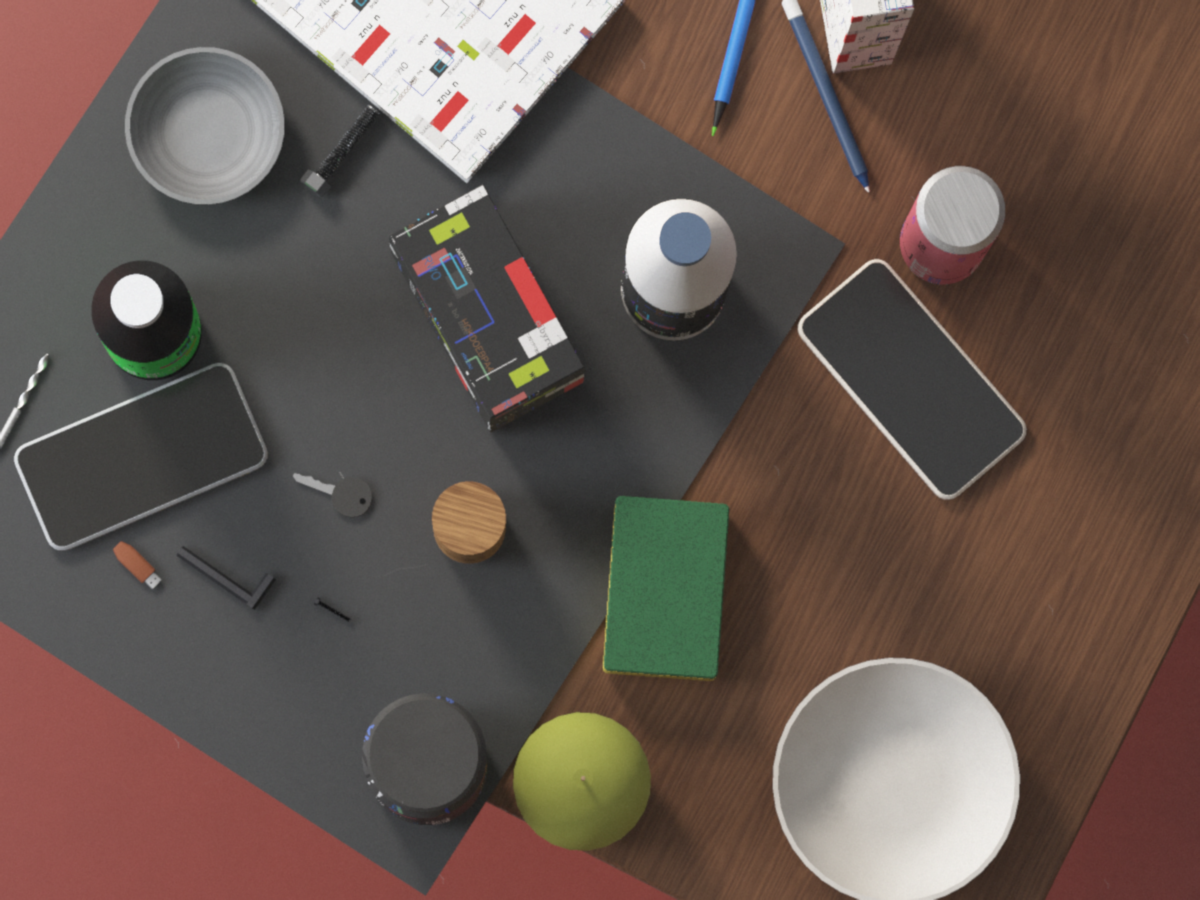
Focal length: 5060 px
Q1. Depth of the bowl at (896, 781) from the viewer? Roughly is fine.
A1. 10ft

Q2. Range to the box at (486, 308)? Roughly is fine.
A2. 10ft

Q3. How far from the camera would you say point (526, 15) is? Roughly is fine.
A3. 10ft

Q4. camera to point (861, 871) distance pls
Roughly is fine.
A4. 10ft

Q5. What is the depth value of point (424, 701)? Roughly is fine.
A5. 10ft

